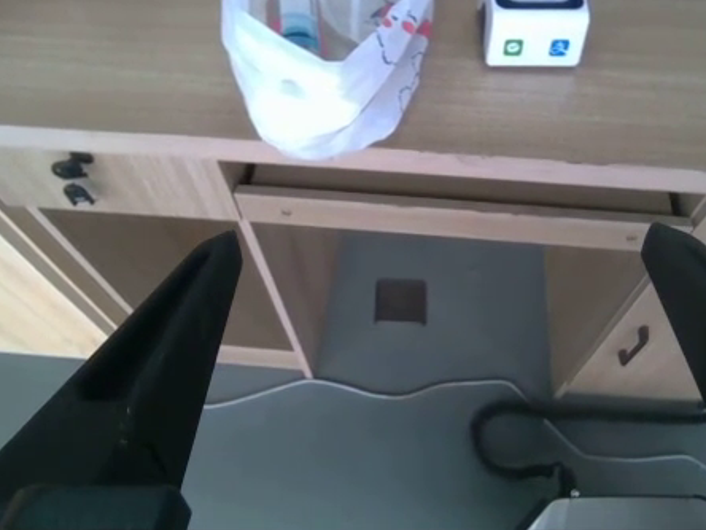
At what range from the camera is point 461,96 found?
0.52 meters

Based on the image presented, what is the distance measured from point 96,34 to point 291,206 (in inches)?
11.22

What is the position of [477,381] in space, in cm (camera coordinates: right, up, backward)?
(26.1, -24.2, -109.6)

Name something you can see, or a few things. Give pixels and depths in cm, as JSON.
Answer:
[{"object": "scanner", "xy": [538, 13], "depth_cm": 49.0}]

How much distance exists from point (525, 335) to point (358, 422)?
1.331 ft

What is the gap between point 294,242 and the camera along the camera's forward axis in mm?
882

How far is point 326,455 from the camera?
1.04 meters

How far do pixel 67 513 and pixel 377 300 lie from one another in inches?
45.40

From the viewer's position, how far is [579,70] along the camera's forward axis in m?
0.53

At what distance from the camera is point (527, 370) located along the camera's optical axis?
1101 mm

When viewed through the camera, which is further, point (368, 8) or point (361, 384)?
point (361, 384)

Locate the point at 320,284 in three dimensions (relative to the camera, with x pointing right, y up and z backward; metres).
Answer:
(-0.064, -0.040, -1.101)

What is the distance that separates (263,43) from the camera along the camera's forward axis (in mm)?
400

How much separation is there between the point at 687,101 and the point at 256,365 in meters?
0.91

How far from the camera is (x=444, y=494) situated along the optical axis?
0.98 metres

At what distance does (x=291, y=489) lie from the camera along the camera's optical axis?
1.01m

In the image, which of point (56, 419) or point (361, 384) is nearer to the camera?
point (56, 419)

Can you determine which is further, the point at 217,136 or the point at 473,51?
the point at 473,51
